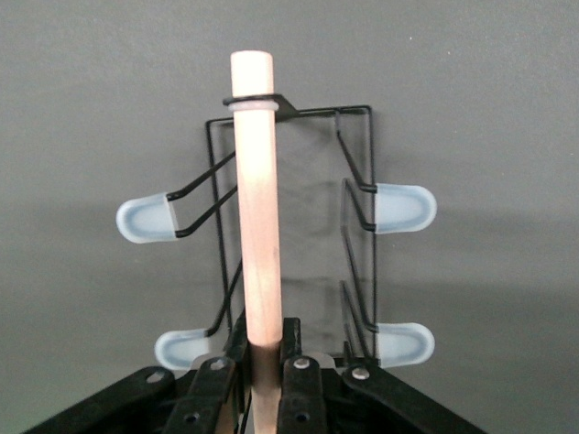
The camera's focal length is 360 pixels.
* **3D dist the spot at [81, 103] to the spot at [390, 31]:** 26 cm
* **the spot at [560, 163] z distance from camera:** 28 cm
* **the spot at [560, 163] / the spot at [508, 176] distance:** 4 cm
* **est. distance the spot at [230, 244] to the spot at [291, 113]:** 13 cm
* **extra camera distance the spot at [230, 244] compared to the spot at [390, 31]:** 5 cm
